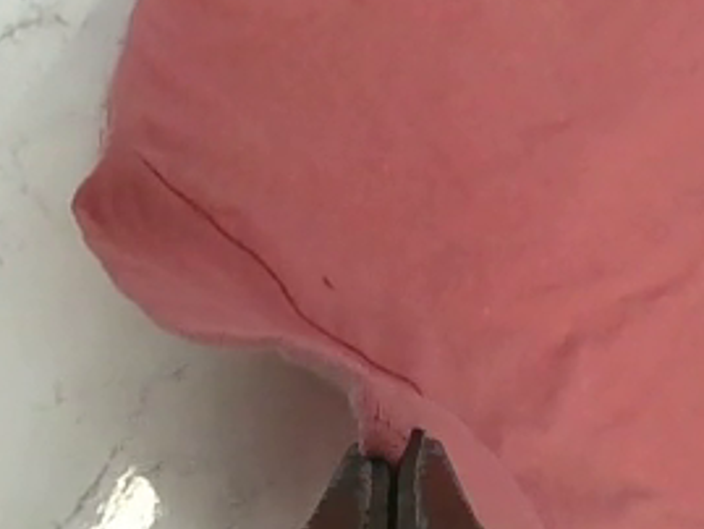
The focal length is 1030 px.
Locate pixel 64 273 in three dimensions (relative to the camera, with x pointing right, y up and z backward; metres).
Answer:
(-0.082, -0.003, -0.297)

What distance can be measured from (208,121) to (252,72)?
2.1 cm

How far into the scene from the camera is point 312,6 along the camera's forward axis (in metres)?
0.320

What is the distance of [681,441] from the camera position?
40.2cm

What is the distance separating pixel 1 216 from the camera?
0.949 feet

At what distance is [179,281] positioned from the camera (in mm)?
295

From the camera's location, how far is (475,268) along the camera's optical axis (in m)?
0.357

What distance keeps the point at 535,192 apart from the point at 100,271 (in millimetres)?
154

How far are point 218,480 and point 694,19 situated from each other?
0.243m

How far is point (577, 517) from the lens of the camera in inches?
14.99

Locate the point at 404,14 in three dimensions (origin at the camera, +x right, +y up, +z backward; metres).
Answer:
(0.017, 0.080, -0.335)

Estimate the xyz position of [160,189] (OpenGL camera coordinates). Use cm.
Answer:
(-5.5, 2.1, -30.2)

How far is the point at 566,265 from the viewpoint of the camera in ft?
1.223

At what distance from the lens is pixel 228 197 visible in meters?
0.316

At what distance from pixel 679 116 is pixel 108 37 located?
0.699ft

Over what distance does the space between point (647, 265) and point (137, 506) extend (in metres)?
0.209

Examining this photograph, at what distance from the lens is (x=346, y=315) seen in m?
0.337

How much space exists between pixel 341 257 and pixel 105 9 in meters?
0.103
